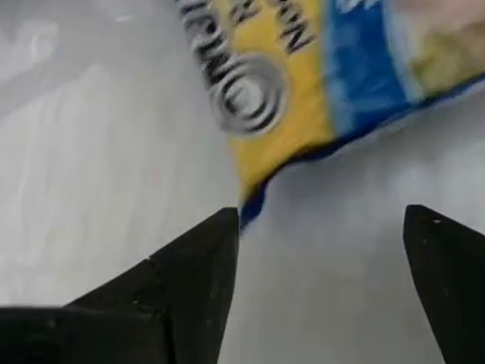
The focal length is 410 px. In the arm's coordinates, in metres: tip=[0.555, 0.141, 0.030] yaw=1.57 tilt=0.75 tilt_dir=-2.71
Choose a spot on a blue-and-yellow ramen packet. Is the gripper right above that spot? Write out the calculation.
Blue-and-yellow ramen packet: at (352, 15)
Where the gripper would land: (333, 228)
Offset right in the picture ≈ 0.014 m
Offset up in the picture ≈ 0.050 m
Picture right, in the arm's axes = (cos(yaw), sin(yaw)) = (cos(1.57), sin(1.57)) = (0.001, 1.000)
Picture up, in the arm's axes = (-sin(yaw), cos(yaw)) = (-1.000, 0.001)
Move = offset right · picture right + offset up · picture up = 0.014 · (0.001, 1.000) + 0.050 · (-1.000, 0.001) = (-0.050, 0.014) m
Target = tip + move = (0.555, 0.141) + (-0.050, 0.014) = (0.505, 0.155) m
Length of the move = √((-0.050)² + 0.014²) = 0.052 m
Lined up (within 0.02 m)? 0.052 ≥ 0.02, so no
